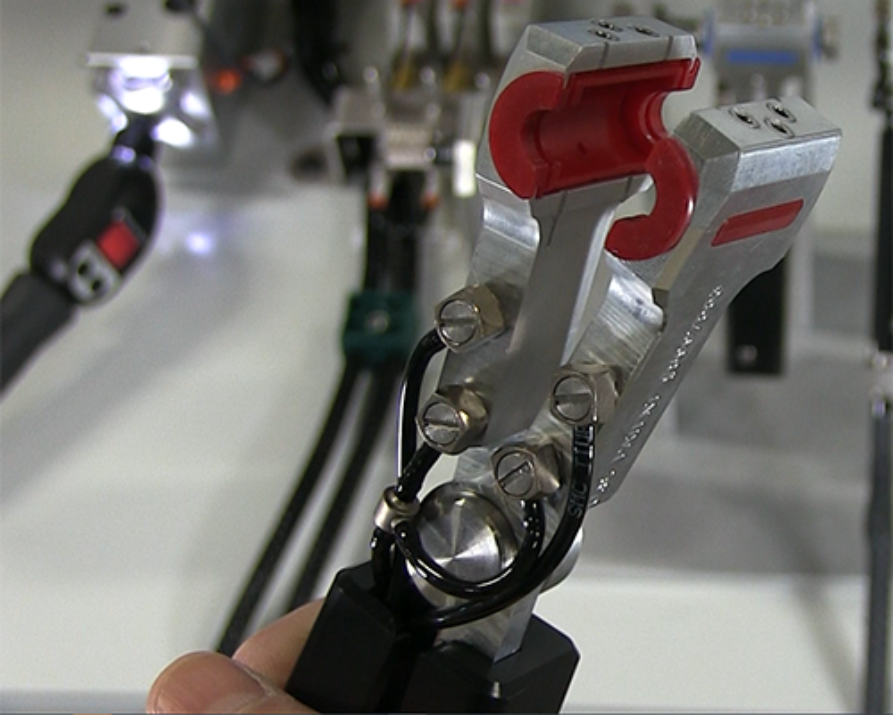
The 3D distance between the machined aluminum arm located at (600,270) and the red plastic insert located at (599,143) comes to 26mm.
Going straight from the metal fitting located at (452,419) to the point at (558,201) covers 45mm.
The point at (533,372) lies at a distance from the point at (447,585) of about 42mm.
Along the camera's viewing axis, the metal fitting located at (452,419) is 298mm out.
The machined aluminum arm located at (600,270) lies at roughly 300mm from the camera.
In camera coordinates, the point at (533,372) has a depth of 303mm.
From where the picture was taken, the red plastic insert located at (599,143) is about 285mm away.
